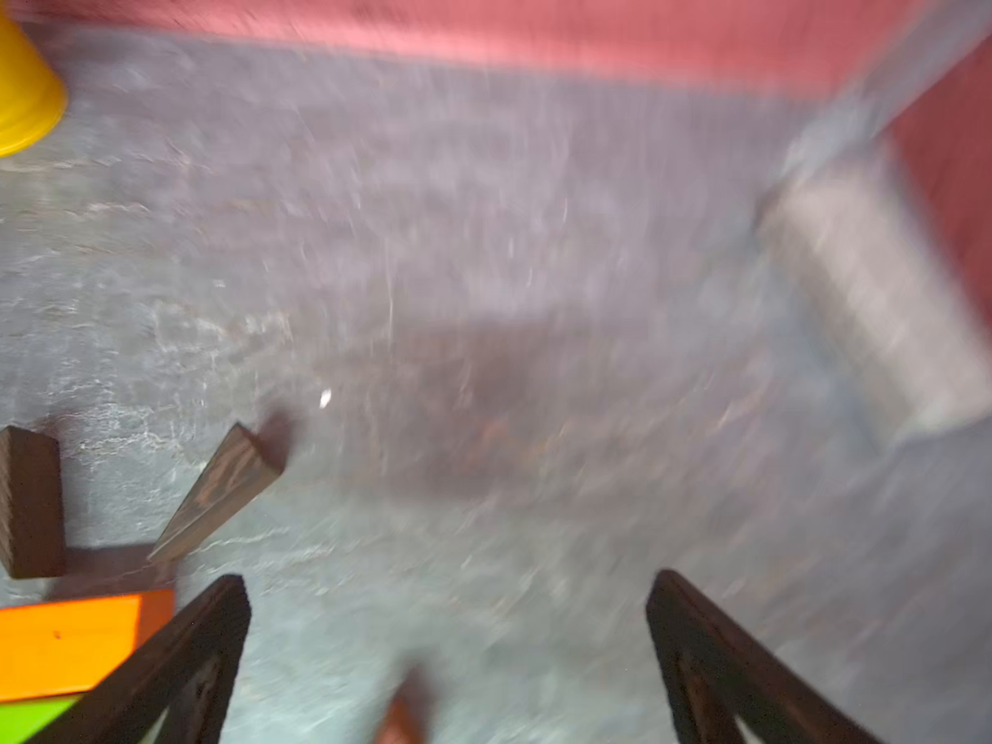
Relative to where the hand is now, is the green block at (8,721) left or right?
left
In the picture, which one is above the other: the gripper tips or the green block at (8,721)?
the gripper tips
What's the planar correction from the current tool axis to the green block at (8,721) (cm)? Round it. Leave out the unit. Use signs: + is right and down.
-16, 9
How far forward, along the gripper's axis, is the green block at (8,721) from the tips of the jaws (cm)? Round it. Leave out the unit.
2
